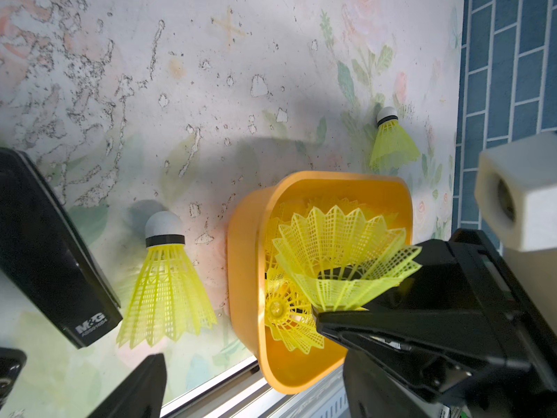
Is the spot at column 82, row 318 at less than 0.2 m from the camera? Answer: Yep.
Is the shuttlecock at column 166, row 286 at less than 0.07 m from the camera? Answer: Nope.
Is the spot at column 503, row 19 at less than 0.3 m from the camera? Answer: Nope.
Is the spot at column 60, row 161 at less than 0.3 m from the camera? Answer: Yep.
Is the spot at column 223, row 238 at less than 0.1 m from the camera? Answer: Nope.
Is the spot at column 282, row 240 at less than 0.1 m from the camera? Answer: Nope.
